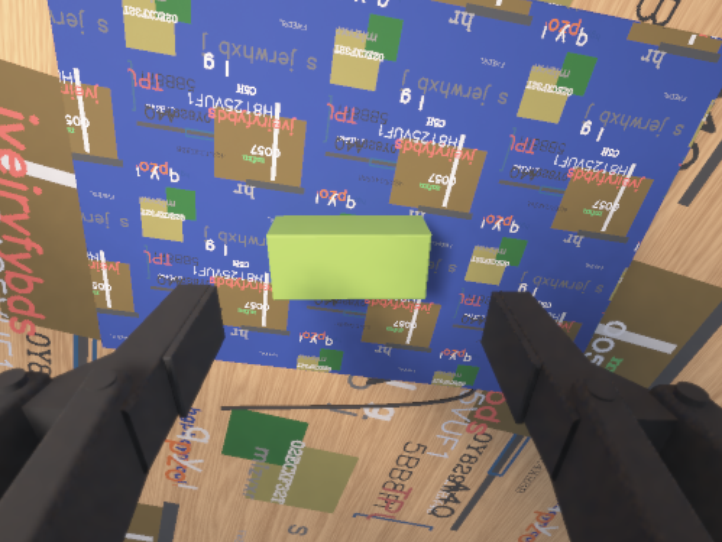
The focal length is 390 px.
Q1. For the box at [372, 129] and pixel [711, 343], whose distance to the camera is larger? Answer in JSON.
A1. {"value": "pixel [711, 343]"}

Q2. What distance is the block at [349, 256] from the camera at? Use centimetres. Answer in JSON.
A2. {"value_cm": 15.8}

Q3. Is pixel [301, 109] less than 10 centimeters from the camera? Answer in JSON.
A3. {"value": false}

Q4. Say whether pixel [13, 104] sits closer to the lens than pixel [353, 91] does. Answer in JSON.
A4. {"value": false}

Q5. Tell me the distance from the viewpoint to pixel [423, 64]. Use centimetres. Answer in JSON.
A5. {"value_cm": 15.1}

